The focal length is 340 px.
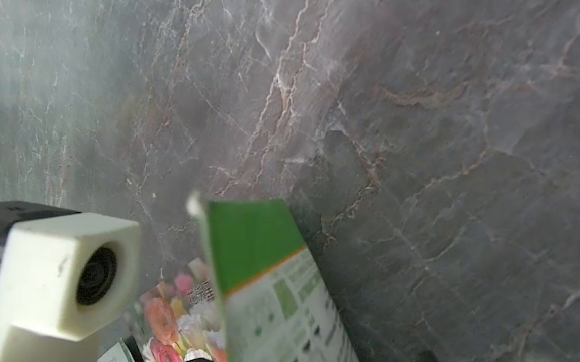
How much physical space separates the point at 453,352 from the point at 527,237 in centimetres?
4.5

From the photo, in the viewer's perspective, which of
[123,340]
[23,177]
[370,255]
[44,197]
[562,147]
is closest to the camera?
[562,147]

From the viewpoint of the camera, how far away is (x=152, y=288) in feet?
0.80

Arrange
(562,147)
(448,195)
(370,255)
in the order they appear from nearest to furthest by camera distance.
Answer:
(562,147), (448,195), (370,255)

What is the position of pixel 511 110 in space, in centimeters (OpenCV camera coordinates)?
(6.1, -1.8, 8.5)

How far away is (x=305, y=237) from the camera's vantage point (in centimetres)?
14.4

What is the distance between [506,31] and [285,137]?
87mm

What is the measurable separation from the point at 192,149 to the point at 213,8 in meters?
0.07

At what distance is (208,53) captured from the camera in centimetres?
17.2

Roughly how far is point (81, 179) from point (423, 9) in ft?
0.94

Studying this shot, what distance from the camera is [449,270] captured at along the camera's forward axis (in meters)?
0.10

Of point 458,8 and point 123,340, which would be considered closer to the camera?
point 458,8

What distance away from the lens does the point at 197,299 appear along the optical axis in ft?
0.68

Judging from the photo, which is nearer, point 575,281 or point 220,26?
point 575,281

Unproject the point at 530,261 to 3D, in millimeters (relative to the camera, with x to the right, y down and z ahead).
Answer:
(68, 21, 85)

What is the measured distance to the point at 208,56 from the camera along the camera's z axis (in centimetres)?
17.2

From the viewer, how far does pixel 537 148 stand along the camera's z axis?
0.08 m

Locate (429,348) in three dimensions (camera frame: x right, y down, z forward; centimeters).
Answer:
(4.9, 5.5, 11.0)

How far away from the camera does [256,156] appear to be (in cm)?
15.9

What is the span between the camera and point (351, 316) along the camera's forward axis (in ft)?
0.43

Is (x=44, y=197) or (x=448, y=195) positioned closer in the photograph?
(x=448, y=195)

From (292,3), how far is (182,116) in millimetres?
89

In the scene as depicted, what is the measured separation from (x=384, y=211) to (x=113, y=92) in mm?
200
